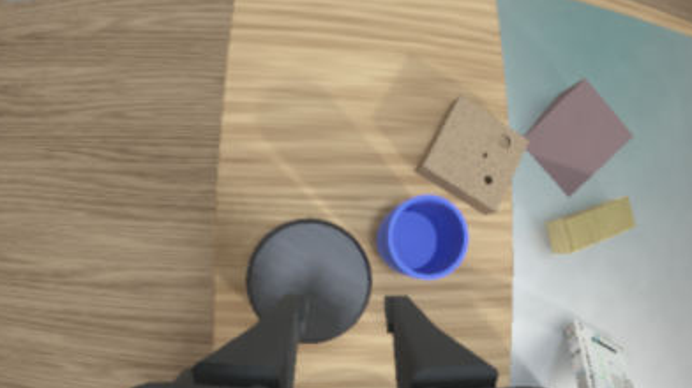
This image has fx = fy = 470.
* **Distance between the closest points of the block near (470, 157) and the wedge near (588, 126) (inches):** 0.2 in
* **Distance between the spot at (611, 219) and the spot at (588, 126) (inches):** 3.2 in
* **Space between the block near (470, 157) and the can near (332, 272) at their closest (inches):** 2.9 in
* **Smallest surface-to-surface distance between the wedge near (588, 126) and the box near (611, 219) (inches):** 0.5 in
